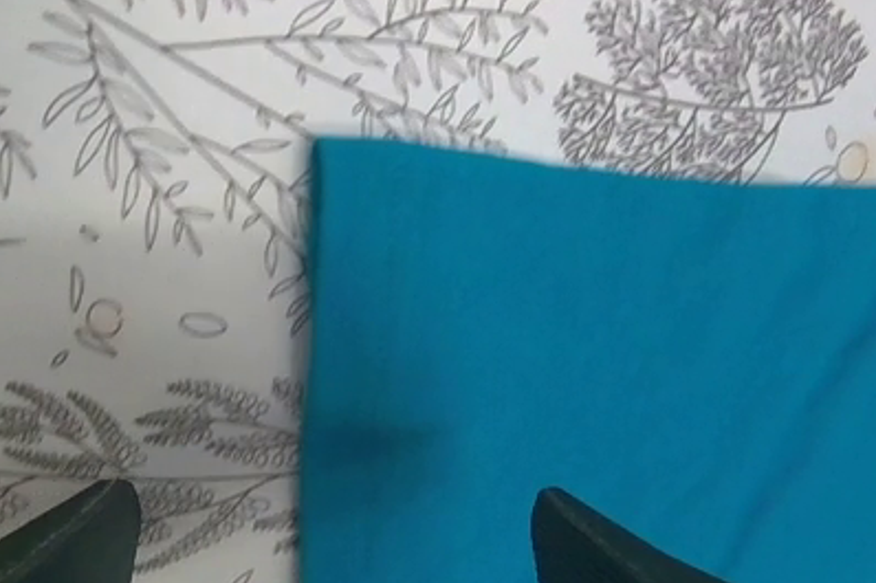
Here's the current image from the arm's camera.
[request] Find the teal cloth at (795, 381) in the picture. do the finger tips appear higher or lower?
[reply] The finger tips are lower in the picture.
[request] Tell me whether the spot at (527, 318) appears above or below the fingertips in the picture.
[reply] The spot at (527, 318) appears above the fingertips in the picture.
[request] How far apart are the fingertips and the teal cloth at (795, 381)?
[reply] Estimated at 0.121 m.
